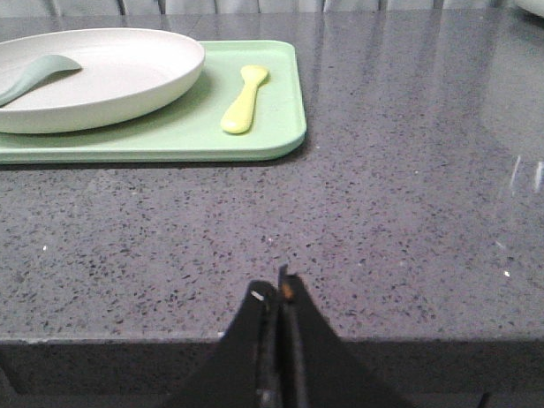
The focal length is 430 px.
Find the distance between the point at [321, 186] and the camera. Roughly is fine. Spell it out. Twenty-seven centimetres
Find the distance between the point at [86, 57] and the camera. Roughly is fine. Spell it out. Forty-six centimetres
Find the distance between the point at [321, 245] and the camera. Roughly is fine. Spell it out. Twenty-two centimetres
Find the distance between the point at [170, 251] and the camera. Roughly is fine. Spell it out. Twenty-two centimetres
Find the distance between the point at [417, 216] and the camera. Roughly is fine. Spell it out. Twenty-four centimetres
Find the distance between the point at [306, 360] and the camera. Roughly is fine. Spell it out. Eight centimetres
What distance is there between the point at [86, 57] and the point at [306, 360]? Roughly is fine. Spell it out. Forty-seven centimetres
